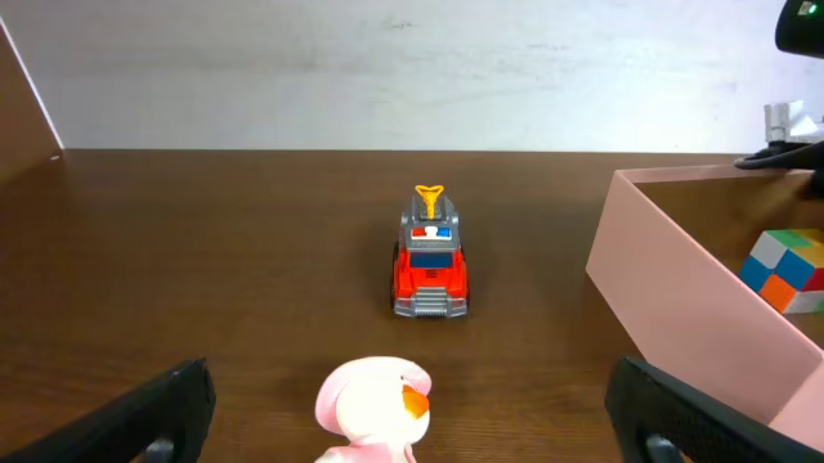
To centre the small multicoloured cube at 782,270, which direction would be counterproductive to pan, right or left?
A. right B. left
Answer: B. left
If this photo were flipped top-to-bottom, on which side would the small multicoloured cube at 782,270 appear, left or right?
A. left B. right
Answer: B. right
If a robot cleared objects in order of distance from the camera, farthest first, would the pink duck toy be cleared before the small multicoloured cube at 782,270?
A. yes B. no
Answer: B. no
